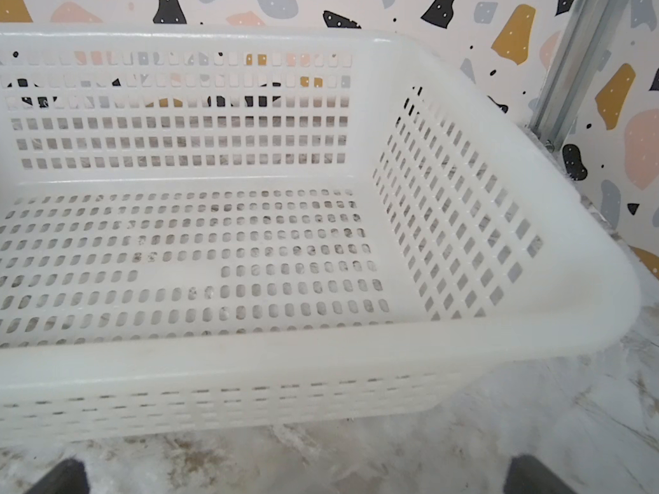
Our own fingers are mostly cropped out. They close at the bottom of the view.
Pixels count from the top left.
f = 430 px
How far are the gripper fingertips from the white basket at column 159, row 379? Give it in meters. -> 0.042 meters
